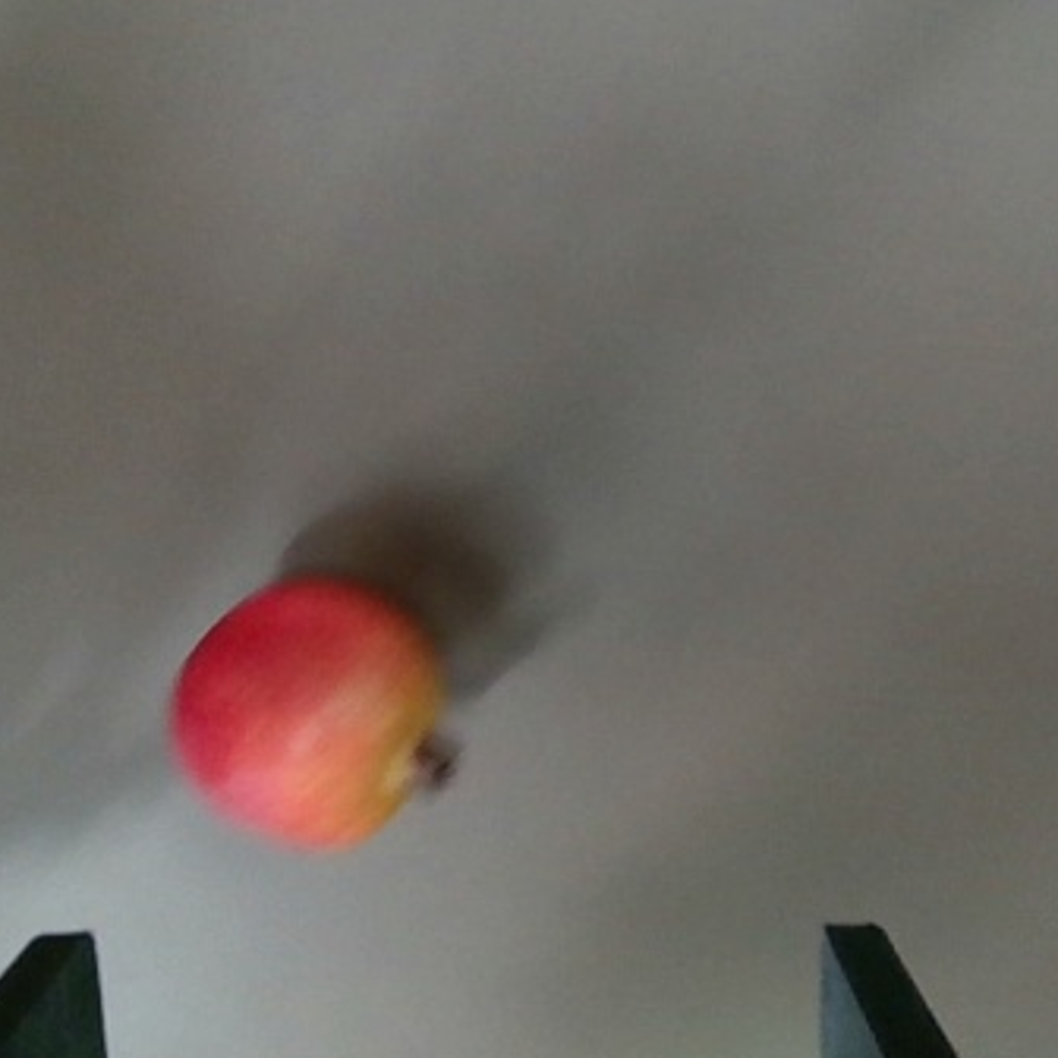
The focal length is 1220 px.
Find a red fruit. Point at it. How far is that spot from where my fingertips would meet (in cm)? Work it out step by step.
Where the fingertips would meet: pixel (462, 949), depth ≈ 16.4 cm
Red fruit: pixel (307, 703), depth ≈ 33.9 cm
Forward = object depth - fingertip depth = 33.9 - 16.4 = 17.5 cm
Right of the fingertips ≈ -5.5 cm
Down from the fingertips ≈ -0.5 cm
Straight-line distance = sqrt(forward^2 + right^2 + down^2) = sqrt(17.5^2 + (-5.5)^2 + (-0.5)^2) = 18.4 cm
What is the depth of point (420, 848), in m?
0.44
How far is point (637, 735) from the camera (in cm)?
39.6
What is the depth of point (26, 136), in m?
0.33
